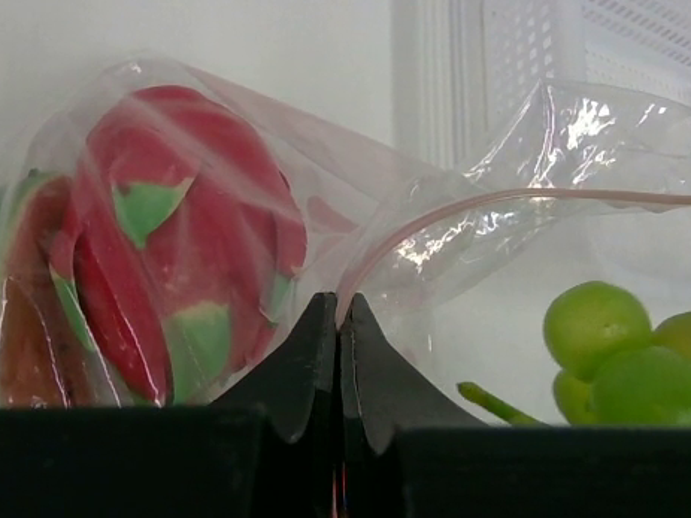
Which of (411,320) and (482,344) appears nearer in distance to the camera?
(411,320)

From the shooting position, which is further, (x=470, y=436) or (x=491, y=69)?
(x=491, y=69)

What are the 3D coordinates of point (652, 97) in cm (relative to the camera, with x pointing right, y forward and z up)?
(26.5, 49.8, 13.9)

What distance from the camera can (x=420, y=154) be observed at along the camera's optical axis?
373 mm

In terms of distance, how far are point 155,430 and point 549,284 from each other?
0.416 m

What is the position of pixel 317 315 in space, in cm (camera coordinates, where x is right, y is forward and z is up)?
(-0.6, 12.5, -1.2)

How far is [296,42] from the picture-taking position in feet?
1.098

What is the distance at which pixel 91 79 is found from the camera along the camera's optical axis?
271 millimetres

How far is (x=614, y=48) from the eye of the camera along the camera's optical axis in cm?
49.6

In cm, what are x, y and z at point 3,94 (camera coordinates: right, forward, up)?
(-15.2, 25.0, 7.3)

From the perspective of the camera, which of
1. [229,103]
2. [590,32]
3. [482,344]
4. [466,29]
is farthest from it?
[590,32]

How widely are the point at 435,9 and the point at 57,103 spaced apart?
25.9 centimetres

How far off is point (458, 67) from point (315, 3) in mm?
115

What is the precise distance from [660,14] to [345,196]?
1.098 feet

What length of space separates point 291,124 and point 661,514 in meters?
0.311

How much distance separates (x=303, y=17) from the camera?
0.339 meters

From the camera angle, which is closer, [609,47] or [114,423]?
[114,423]

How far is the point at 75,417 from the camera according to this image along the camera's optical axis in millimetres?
35

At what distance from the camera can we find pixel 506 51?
1.256ft

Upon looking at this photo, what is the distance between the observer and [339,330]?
11.8 cm

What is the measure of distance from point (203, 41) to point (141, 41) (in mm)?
34

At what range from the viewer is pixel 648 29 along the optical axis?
1.591 ft

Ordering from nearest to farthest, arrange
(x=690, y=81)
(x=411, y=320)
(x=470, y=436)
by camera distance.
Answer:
(x=470, y=436) < (x=411, y=320) < (x=690, y=81)
